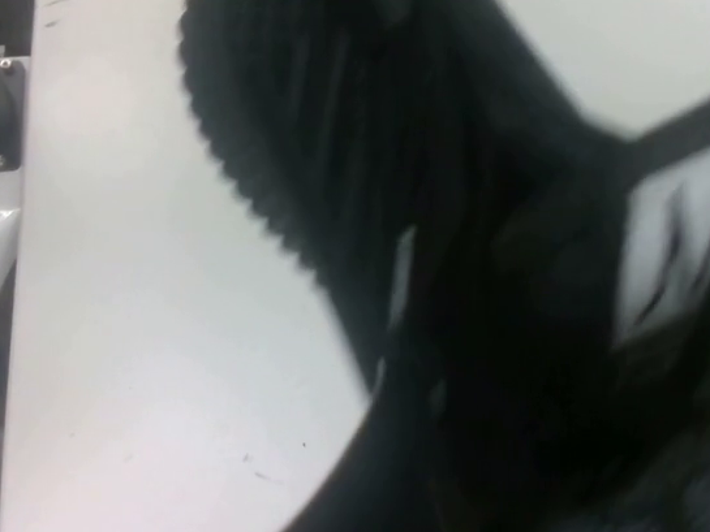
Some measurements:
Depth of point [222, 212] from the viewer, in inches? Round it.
Roughly 19 inches from the viewpoint.
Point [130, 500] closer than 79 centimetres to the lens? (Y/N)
Y
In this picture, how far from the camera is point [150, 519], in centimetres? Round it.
Point [150, 519] sits about 40 centimetres away.
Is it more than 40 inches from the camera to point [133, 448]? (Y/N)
N
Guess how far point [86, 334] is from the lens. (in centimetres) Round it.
About 45 centimetres.
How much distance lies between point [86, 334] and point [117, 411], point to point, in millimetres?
I'd say 50 millimetres.
